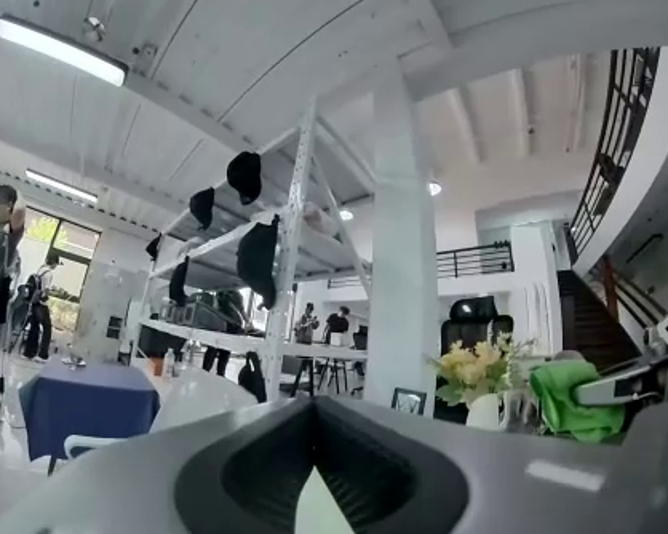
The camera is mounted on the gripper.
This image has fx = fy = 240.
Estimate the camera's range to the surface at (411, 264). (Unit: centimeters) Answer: Somewhere near 93.0 centimeters.
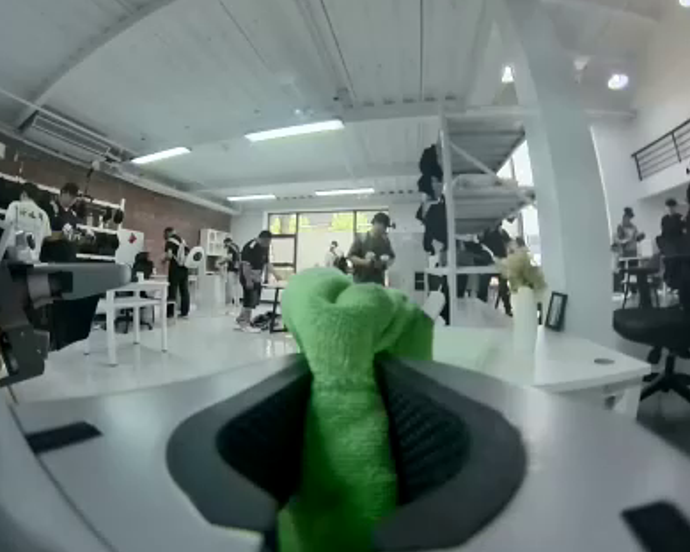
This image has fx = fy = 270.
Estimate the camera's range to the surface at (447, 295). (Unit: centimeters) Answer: Somewhere near 128.3 centimeters.
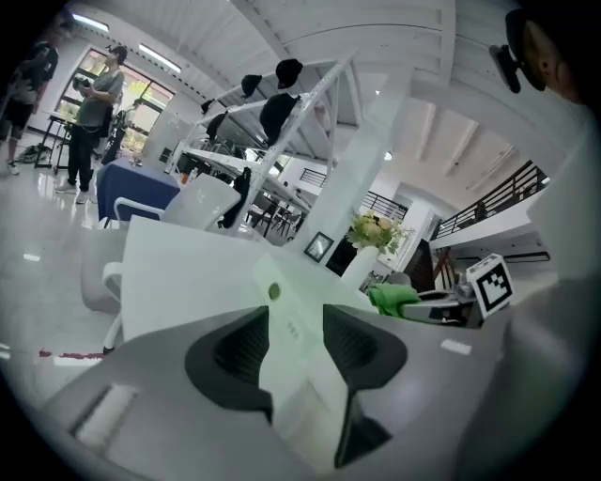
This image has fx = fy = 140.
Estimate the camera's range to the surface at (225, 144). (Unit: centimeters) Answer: Somewhere near 112.2 centimeters.
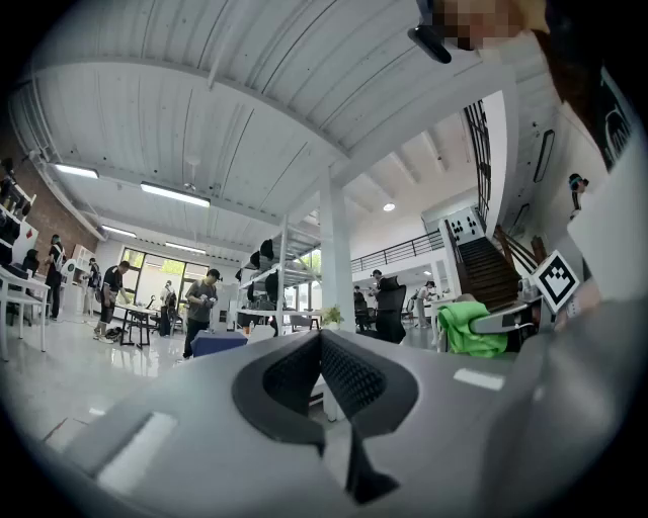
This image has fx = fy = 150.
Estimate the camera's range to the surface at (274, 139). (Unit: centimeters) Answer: Somewhere near 158.7 centimeters.
